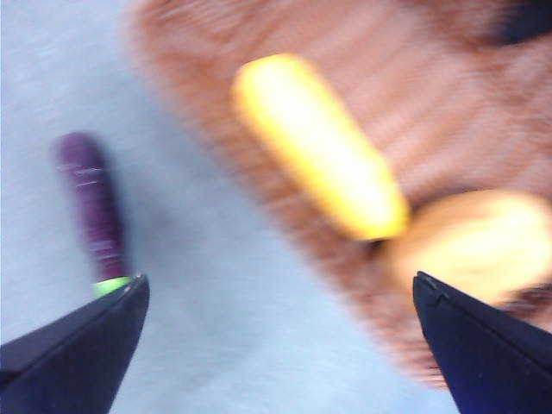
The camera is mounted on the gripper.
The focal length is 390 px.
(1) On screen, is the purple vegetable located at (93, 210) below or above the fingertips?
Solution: above
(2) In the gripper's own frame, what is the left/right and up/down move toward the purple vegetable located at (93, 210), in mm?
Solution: 161 to the left / 48 down
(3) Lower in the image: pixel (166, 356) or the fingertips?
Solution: pixel (166, 356)
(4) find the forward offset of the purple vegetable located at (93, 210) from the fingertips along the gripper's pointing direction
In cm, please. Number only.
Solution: 20.0
